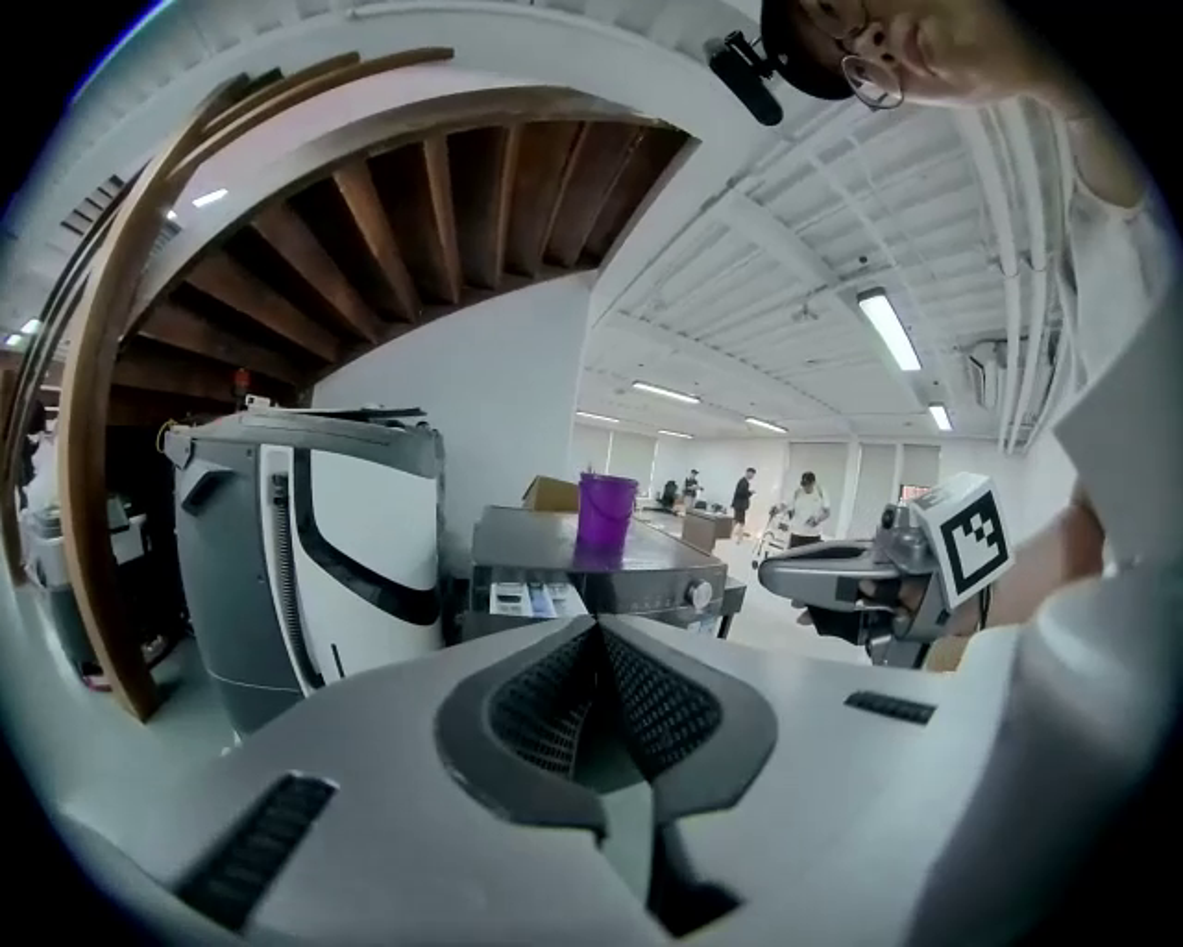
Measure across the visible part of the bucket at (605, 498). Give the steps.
Real size ≈ 13.0 cm
Opposite edges: (579, 508), (629, 516)
Size in pixels = √((629 - 579)² + (516 - 508)²) = 51 px
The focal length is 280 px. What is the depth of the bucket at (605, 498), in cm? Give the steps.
Distance = focal length × real size / size in pixels = 280 × 13.0 / 51 = 71.4 cm
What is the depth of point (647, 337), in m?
2.709
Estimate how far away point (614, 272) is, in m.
1.676
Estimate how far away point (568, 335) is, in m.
1.885
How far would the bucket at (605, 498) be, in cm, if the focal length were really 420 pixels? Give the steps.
Distance = focal length × real size / size in pixels = 420 × 13.0 / 51 = 107.1 cm
